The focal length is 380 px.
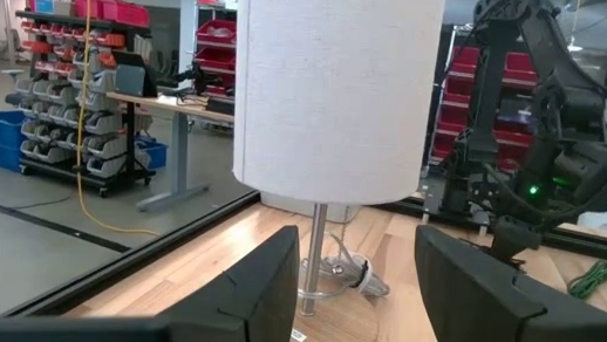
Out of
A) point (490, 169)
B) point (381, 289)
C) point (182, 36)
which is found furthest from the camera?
point (182, 36)

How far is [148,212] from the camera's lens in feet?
8.930

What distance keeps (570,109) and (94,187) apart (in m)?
3.242

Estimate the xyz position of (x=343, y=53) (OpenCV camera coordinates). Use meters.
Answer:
(0.025, -0.073, 0.235)

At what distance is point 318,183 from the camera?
25.0 centimetres

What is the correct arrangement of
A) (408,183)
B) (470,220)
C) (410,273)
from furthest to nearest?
(470,220), (410,273), (408,183)

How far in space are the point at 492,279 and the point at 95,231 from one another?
8.719 ft

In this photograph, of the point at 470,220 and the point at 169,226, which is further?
the point at 169,226

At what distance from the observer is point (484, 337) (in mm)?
68

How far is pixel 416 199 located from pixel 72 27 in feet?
10.490

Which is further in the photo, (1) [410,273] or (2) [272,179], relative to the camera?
(1) [410,273]

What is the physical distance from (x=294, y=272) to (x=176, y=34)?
19.110 feet

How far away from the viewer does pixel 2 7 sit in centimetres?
489.2

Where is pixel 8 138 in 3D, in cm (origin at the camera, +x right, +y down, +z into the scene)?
(-234.5, -25.6, 314.3)

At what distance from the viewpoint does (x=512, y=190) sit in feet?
1.786

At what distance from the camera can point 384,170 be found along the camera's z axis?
0.835ft

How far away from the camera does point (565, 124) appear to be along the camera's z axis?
48.3cm

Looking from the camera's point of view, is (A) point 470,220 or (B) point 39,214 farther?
(B) point 39,214

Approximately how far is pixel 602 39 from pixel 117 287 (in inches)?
210.13

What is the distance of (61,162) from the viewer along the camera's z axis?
3.120 m

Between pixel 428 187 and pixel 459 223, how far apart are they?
0.519 feet

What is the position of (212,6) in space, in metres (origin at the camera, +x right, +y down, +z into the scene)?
(-1.238, -2.258, 5.309)

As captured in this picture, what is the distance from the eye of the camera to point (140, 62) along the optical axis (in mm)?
2646
